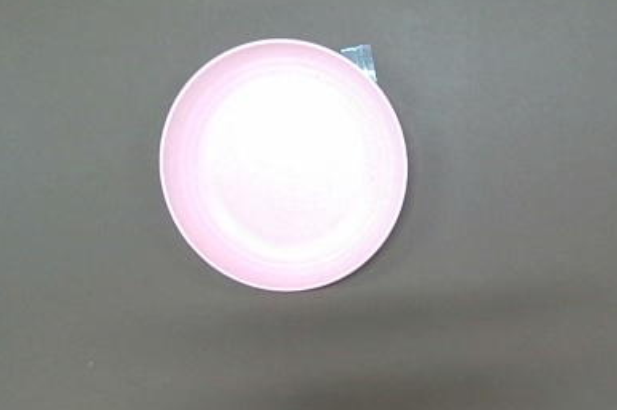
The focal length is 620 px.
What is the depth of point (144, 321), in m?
0.540
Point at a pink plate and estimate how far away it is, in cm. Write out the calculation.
Location: (283, 147)
Edge pixels: (283, 40), (283, 291)
Size in the image = 291 - 40 = 251 px
Real size ≈ 19.7 cm
Depth = focal length · real size / size in the image = 620 · 19.7 / 251 = 48.7 cm
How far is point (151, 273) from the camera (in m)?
0.532
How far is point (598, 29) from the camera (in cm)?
49.5
